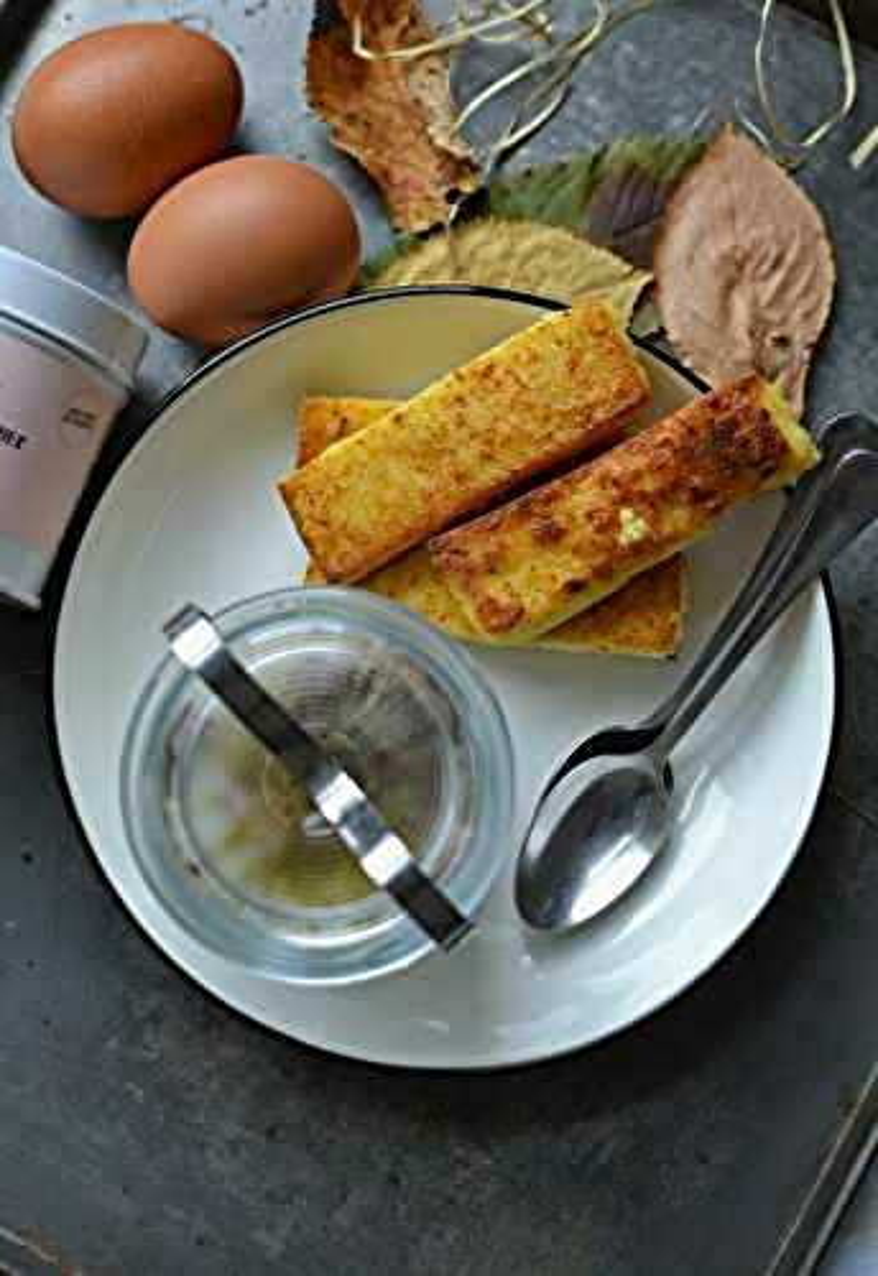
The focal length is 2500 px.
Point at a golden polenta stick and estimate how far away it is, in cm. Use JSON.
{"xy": [618, 511], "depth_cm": 60.0}
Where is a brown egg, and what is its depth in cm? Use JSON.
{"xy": [243, 248], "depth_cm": 60.0}
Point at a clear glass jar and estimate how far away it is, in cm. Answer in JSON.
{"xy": [271, 825], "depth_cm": 59.6}
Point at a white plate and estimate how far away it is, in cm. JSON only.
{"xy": [544, 695], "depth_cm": 61.8}
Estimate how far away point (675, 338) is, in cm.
63.8
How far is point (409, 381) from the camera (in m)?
0.627
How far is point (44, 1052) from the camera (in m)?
0.637
